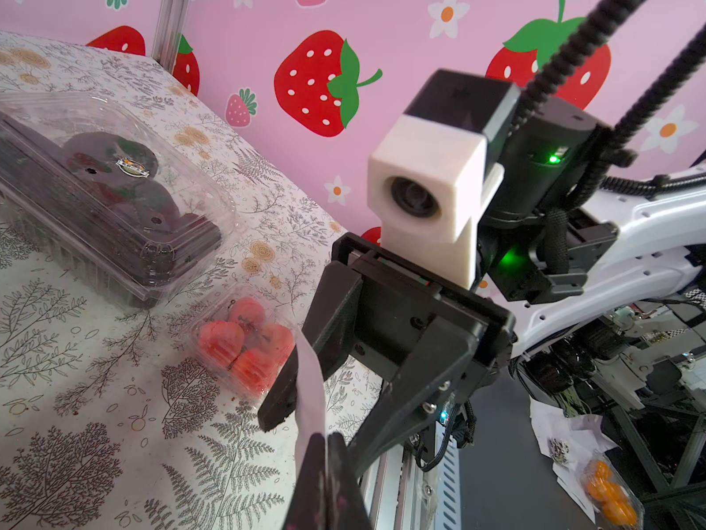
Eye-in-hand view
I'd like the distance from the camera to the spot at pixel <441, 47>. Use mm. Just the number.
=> 517
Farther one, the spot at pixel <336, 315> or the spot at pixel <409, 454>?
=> spot at pixel <409, 454>
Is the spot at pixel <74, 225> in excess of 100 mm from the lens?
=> Yes.
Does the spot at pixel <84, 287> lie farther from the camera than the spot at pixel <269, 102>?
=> No.
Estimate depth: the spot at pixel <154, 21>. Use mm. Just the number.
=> 595
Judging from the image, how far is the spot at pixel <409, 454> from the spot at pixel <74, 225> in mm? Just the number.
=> 388
